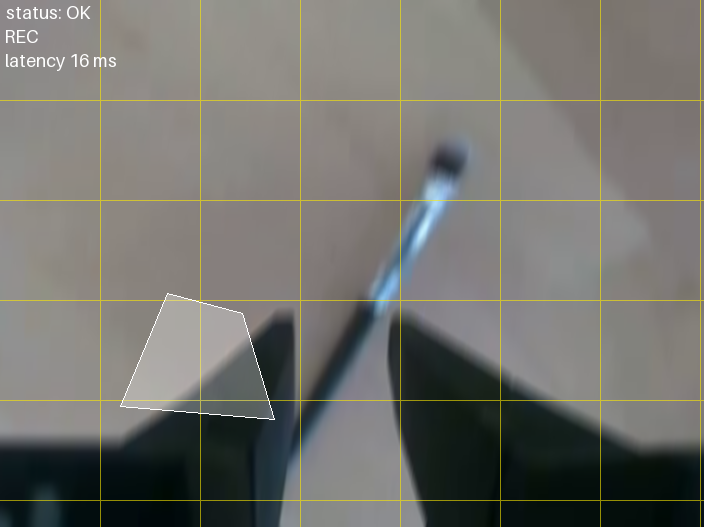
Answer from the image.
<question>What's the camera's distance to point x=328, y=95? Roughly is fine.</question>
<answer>Approx. 15 centimeters</answer>
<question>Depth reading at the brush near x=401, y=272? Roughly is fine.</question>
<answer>Approx. 16 centimeters</answer>
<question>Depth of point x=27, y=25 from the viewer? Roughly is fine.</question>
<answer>Approx. 14 centimeters</answer>
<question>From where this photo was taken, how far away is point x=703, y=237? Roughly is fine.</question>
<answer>Approx. 16 centimeters</answer>
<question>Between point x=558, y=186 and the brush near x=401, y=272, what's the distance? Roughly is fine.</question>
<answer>Approx. 5 centimeters</answer>
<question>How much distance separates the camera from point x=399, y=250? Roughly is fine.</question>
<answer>Approx. 15 centimeters</answer>
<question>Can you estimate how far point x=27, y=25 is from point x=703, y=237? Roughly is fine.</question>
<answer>Approx. 21 centimeters</answer>
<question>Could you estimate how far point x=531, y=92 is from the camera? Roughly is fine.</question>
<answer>Approx. 15 centimeters</answer>
